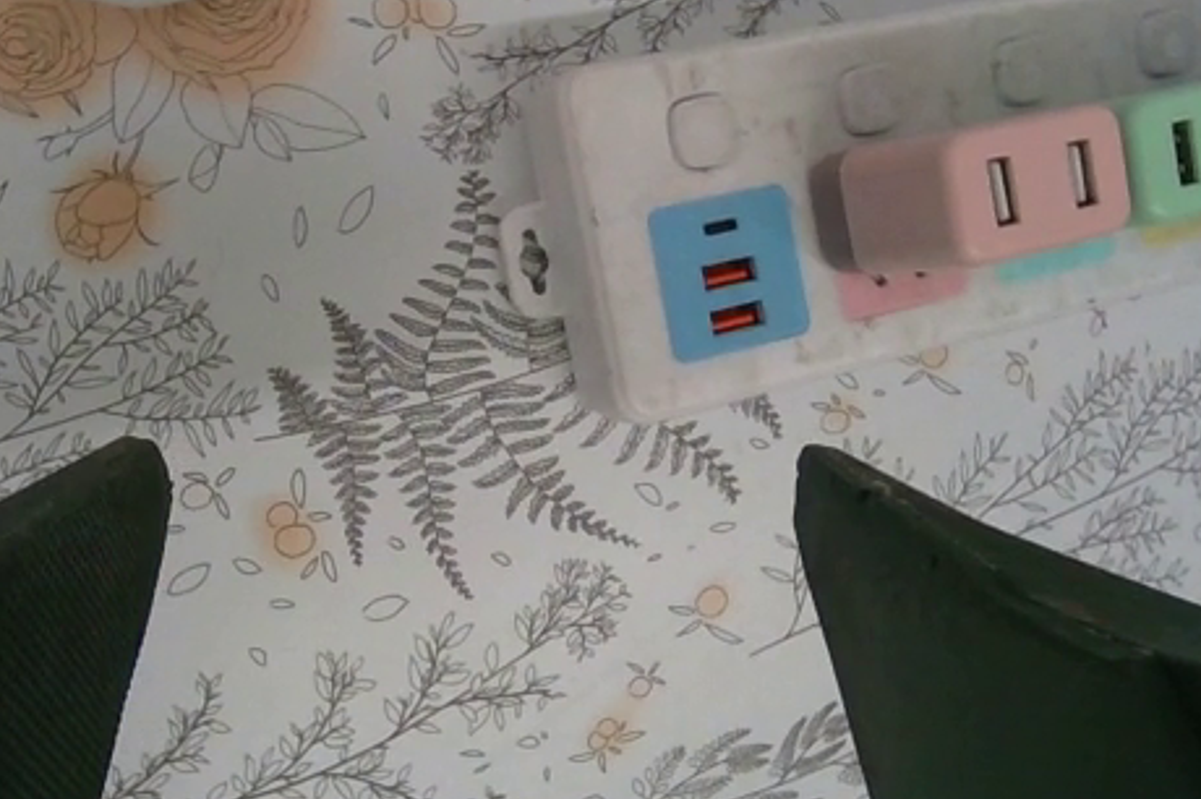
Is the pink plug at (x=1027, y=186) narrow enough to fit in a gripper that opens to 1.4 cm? no
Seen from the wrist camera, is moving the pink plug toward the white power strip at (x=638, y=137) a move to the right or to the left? left
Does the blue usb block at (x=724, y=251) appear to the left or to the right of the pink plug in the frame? left
